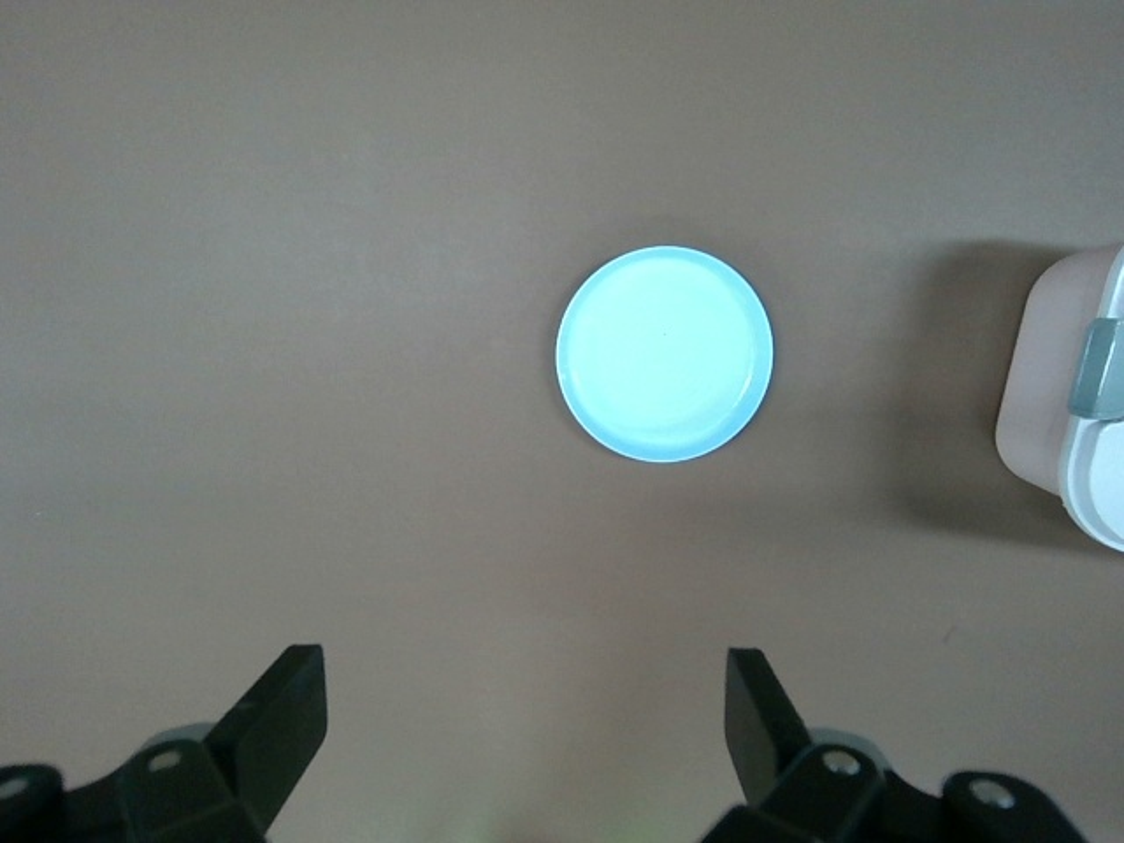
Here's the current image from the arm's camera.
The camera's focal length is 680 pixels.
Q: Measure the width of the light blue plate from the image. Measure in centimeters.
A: The light blue plate is approximately 18.5cm in width.
